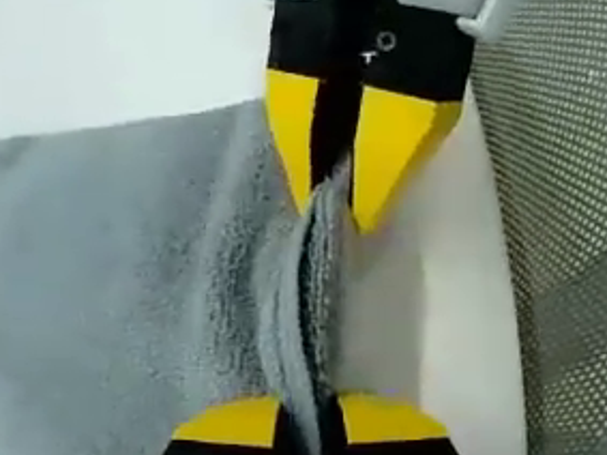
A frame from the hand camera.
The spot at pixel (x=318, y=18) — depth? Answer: about 12.1 cm
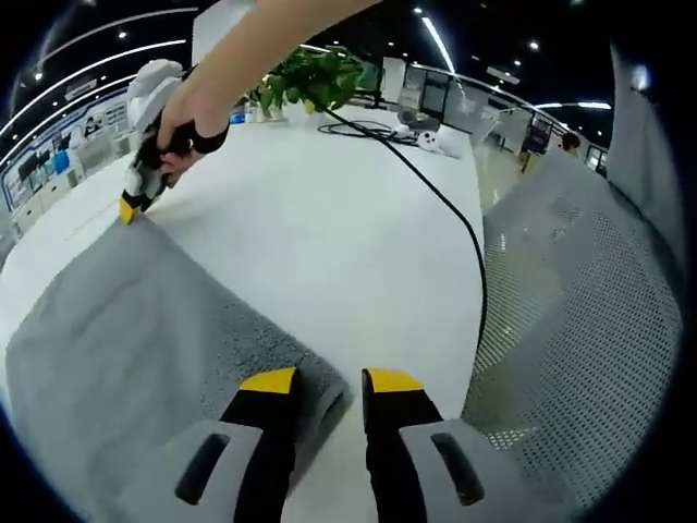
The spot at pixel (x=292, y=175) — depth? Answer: about 32.5 cm
